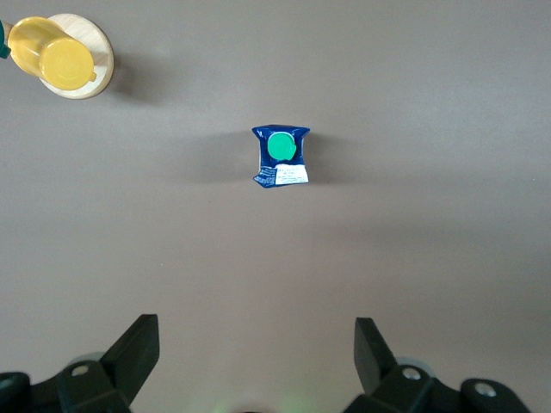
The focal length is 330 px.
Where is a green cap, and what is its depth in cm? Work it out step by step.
Position in the image: (281, 148)
Edge pixels: (268, 146), (295, 146)
Size in the image = 295 - 268 = 27 px
Actual size ≈ 3.2 cm
Distance from the camera = focal length · actual size / size in the image = 330 · 3.2 / 27 = 39.1 cm
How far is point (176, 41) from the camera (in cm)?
55.0
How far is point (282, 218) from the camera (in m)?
0.61
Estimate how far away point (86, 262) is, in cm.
63.2
